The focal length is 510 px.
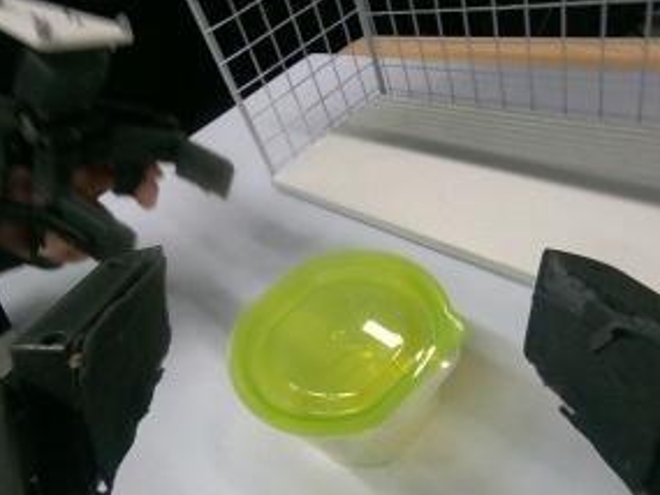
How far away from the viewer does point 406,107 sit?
474 millimetres

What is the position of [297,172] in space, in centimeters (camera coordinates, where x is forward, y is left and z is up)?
(44.9, 2.9, 6.7)

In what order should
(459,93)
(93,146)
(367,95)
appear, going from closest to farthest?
(93,146) → (459,93) → (367,95)

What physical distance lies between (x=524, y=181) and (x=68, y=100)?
0.287m

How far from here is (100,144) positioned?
28.9 centimetres

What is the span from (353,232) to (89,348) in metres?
0.322

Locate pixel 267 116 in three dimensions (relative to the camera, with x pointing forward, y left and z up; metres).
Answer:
(0.593, 0.074, 0.154)

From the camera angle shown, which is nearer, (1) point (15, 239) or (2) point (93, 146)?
(2) point (93, 146)

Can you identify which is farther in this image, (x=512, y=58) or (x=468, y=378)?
(x=512, y=58)

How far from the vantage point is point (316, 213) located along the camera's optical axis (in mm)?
413

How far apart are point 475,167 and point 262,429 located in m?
0.234

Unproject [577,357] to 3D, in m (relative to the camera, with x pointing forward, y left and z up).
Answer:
(0.086, -0.041, -0.018)

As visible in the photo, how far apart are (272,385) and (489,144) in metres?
0.262

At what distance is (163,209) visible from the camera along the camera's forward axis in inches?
19.91

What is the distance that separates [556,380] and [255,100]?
1.996ft

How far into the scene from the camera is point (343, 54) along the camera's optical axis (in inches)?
25.99

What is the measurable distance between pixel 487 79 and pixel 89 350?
1.547ft

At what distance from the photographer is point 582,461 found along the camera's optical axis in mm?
218

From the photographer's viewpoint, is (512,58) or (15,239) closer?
(15,239)

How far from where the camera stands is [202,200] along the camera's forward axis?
491 millimetres

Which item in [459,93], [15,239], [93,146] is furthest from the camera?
[459,93]

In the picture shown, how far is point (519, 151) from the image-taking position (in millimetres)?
371

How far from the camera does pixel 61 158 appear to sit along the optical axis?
25.6 cm
